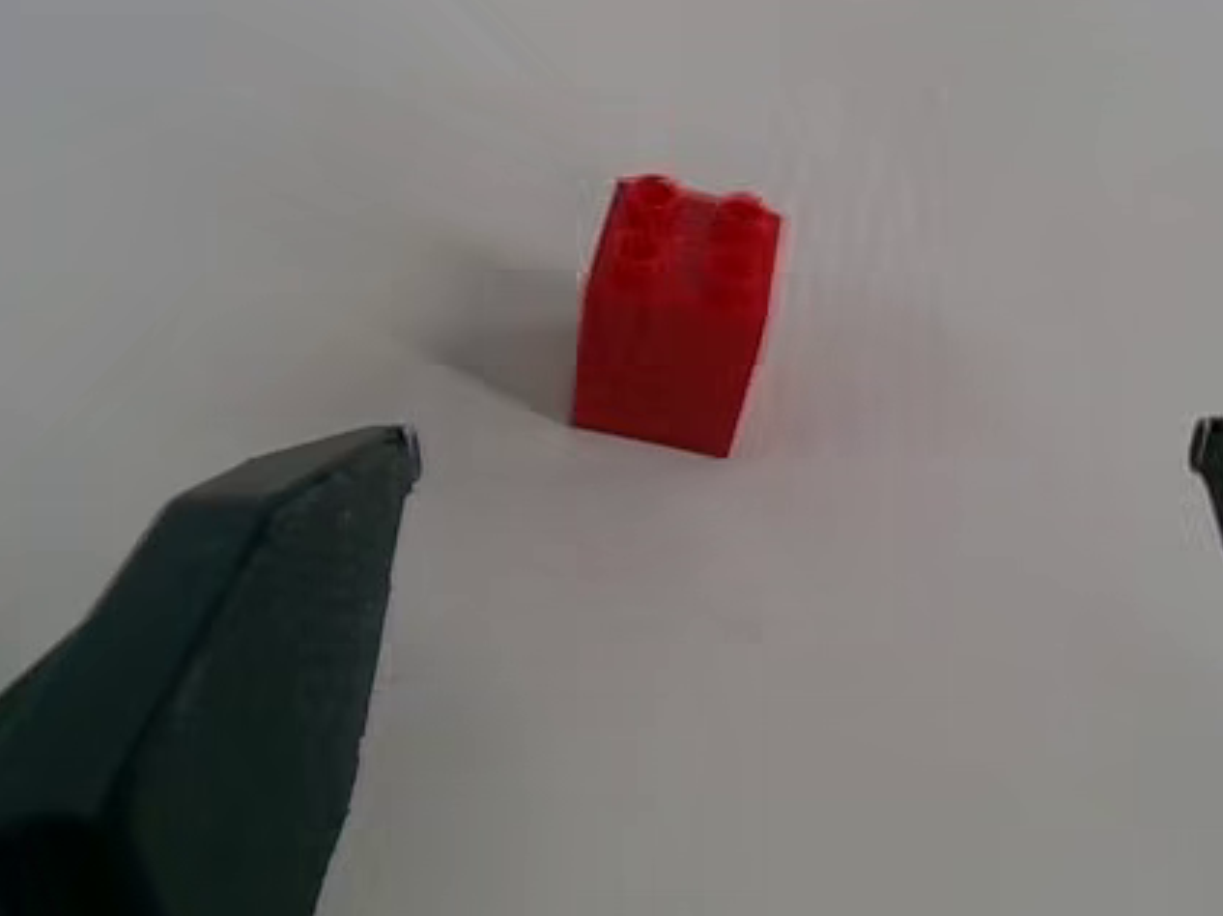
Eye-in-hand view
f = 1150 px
Edge to edge, the red cube spans 3.1 cm.
In real life, the red cube is about 4.7 cm long.
The red cube appears at a camera distance of 19.5 cm.
